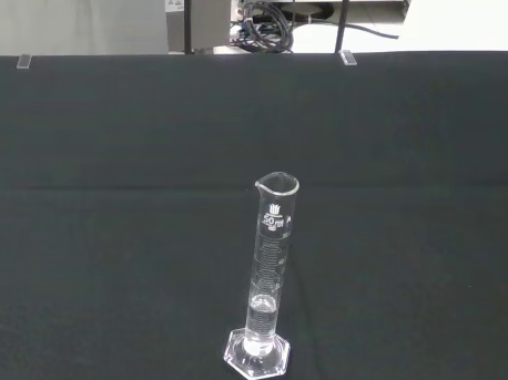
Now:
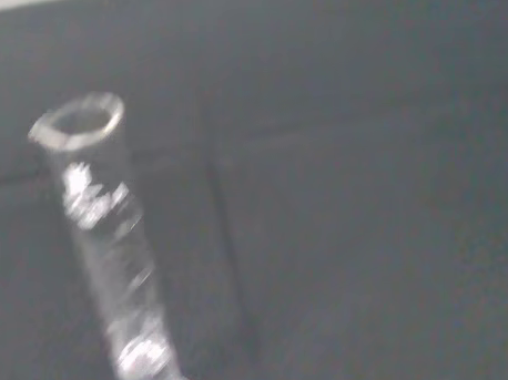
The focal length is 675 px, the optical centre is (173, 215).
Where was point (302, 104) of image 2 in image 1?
[341, 167]
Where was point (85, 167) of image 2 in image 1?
[280, 205]
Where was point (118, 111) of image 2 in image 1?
[299, 180]
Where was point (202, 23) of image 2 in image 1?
[270, 93]
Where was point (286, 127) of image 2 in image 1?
[330, 181]
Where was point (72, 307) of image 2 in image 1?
[193, 276]
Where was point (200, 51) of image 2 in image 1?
[269, 114]
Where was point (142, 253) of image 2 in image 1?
[286, 248]
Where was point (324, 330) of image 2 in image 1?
[350, 311]
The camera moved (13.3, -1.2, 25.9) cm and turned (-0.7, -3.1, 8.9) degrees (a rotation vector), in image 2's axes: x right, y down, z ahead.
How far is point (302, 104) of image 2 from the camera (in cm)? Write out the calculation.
In image 1: (341, 167)
Lens distortion: small
Corrected for the turn = (341, 167) rotated by (0.7, 3.1, -8.9) degrees = (370, 129)
Disparity in x = 370 - 302 = 68 px
Pixels from centre = 370 - 173 = 197 px
Depth = (focal length * move right - pixels from centre * move ahead) / disparity = (675 * 13.3 - 197 * 25.9) / 68 = (8977.5 - 5102.3) / 68 = 3875.2 / 68 = 57.0 cm
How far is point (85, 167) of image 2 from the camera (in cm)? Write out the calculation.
In image 1: (280, 205)
Lens distortion: small
Corrected for the turn = (280, 205) rotated by (0.7, 3.1, -8.9) degrees = (314, 177)
Disparity in x = 314 - 85 = 229 px
Pixels from centre = 314 - 173 = 141 px
Depth = (focal length * move right - pixels from centre * move ahead) / disparity = (675 * 13.3 - 141 * 25.9) / 229 = (8977.5 - 3651.9) / 229 = 5325.6 / 229 = 23.3 cm
